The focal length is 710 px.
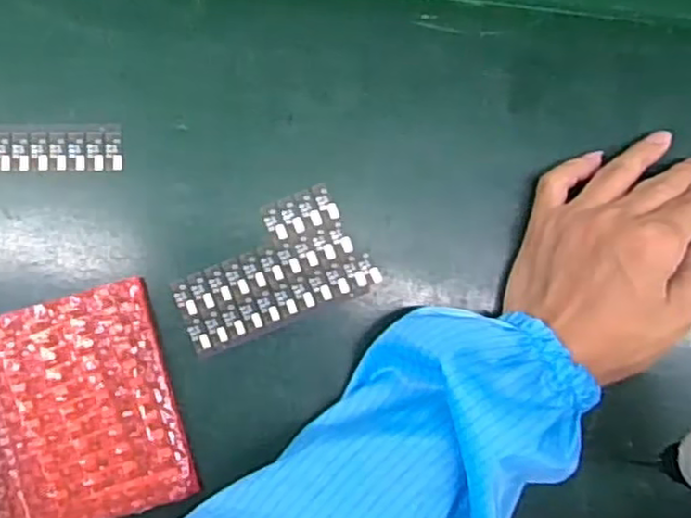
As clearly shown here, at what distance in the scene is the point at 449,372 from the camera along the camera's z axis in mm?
324

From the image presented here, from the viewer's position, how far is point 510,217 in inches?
15.89

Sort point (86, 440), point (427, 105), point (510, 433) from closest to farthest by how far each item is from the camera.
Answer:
point (510, 433)
point (86, 440)
point (427, 105)

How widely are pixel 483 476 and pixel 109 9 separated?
0.306 meters

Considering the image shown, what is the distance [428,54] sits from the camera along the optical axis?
403 mm

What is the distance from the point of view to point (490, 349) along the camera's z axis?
34.1 cm

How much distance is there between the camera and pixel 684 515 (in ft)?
1.307

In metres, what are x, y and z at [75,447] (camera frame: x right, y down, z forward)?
(-0.143, 0.100, 0.362)

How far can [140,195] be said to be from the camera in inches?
14.87

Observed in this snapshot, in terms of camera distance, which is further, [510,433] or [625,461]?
[625,461]

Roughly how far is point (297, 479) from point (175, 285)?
0.122 m

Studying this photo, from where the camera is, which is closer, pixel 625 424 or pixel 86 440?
pixel 86 440

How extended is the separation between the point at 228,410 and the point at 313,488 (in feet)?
0.233

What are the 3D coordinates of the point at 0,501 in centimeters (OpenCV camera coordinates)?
(-18.4, 13.0, 36.0)

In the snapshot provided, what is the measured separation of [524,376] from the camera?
342 millimetres

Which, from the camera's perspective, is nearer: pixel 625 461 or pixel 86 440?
pixel 86 440

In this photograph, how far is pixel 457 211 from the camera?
400 millimetres

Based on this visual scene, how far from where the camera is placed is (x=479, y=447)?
12.45 inches

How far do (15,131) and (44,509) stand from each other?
0.203 meters

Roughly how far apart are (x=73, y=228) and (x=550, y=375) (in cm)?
25.6

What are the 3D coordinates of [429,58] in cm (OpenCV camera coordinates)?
(4.5, -11.1, 40.3)

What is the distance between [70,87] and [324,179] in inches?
5.81

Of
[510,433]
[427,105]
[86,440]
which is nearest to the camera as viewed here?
[510,433]
